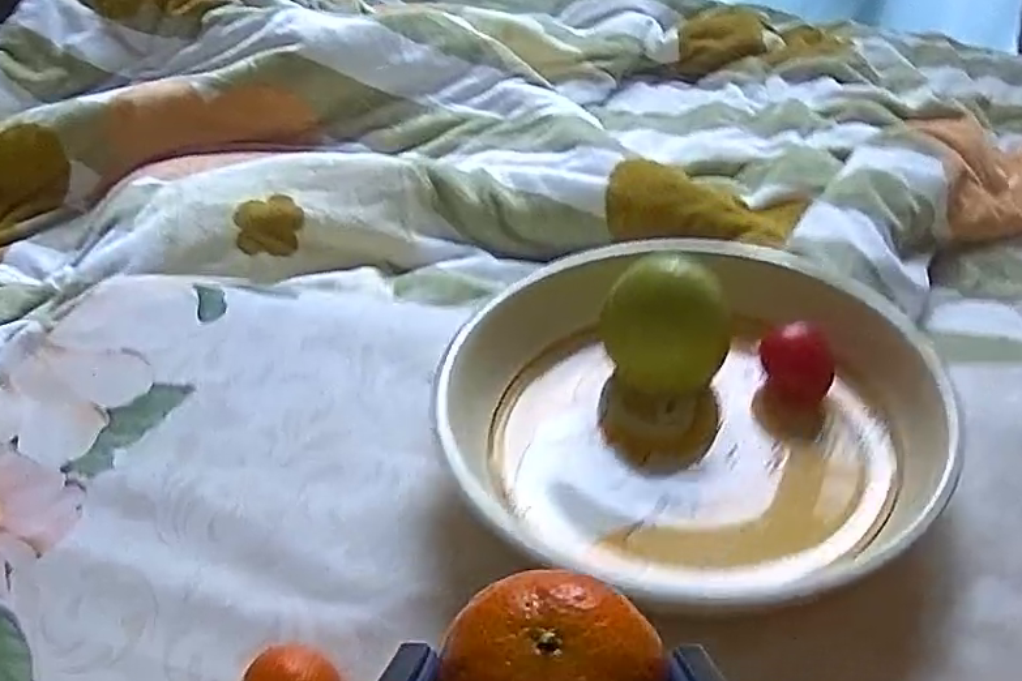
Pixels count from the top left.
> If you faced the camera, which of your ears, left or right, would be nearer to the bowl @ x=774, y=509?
Left
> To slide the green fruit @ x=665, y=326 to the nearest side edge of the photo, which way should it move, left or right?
Right
